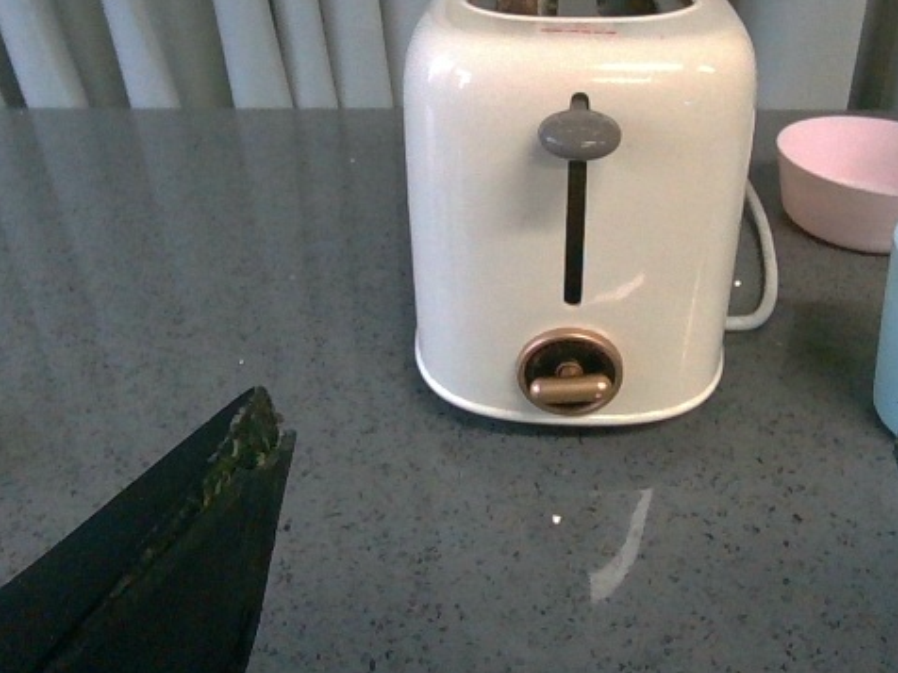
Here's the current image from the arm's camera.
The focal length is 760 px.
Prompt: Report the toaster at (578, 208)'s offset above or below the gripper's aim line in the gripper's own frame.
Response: Move 45 millimeters down.

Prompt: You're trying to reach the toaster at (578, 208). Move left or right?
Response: Right.

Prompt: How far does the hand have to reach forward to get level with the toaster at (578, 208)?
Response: The toaster at (578, 208): 140 millimeters.

